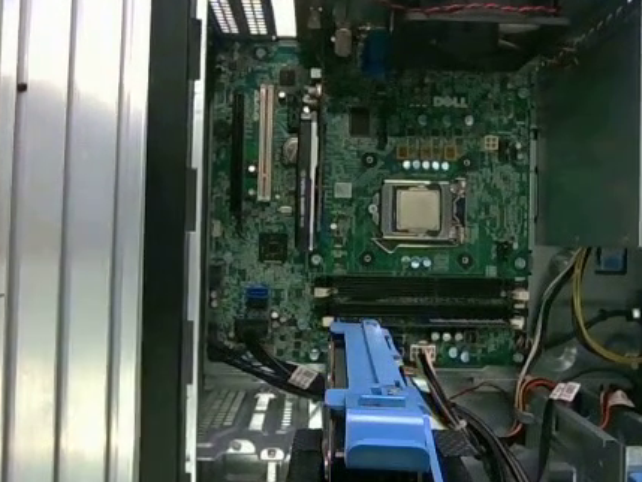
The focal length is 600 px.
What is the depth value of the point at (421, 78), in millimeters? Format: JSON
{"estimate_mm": 452}
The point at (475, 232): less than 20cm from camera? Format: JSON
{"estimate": false}
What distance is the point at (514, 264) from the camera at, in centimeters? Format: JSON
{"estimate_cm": 45.4}
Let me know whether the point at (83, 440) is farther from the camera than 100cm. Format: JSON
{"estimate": false}
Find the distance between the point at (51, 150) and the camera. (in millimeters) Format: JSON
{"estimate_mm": 468}
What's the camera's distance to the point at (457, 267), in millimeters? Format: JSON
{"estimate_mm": 453}
